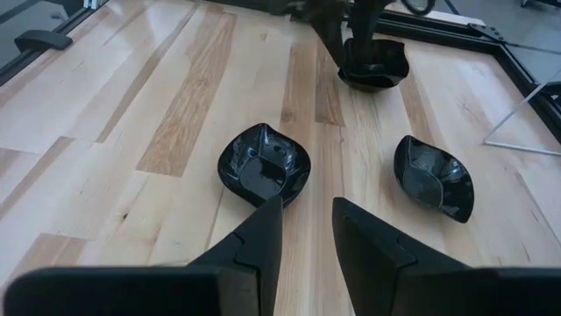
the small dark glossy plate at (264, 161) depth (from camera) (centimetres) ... 29.0
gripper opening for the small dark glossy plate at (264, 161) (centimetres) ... 8.5
